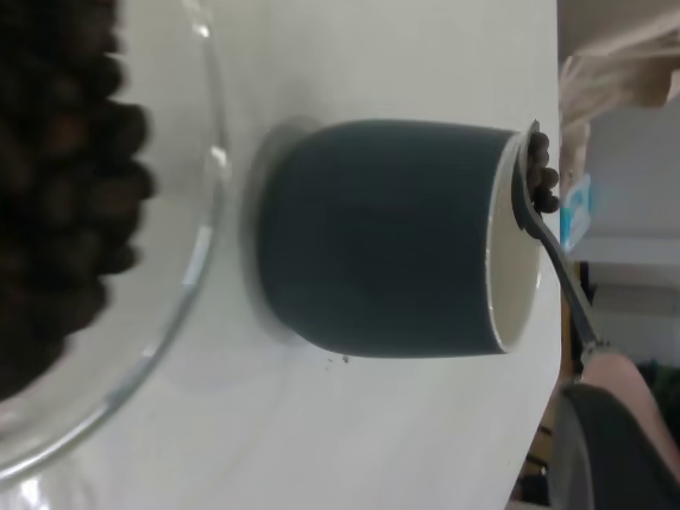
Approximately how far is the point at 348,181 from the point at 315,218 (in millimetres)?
17

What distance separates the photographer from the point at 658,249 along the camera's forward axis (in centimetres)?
170.2

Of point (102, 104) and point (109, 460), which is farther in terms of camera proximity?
point (109, 460)

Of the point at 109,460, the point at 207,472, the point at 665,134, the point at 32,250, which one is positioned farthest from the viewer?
the point at 665,134

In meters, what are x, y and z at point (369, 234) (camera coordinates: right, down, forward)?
(0.010, -0.007, 0.237)

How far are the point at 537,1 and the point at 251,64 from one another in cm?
47.3

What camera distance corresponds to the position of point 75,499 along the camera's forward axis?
20.0 cm

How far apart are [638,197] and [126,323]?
5.282 ft

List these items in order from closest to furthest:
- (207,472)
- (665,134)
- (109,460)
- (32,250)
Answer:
(32,250), (109,460), (207,472), (665,134)

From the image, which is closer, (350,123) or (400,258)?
(400,258)

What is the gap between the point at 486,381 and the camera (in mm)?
574

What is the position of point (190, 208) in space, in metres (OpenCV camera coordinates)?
(-0.049, -0.015, 0.241)

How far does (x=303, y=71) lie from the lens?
0.303 m

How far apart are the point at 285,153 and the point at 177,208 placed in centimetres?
6.4

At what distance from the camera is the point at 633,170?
1.624 metres

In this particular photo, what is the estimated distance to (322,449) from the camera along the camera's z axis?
0.327 m

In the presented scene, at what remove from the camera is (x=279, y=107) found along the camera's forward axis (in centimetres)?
28.8

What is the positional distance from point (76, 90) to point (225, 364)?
164 millimetres

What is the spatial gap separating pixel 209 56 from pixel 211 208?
5.1 centimetres

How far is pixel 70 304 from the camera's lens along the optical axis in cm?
10.6

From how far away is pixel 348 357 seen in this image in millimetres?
347

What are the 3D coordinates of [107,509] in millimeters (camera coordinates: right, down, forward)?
(-67, 74, 211)

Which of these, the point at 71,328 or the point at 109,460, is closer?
the point at 71,328
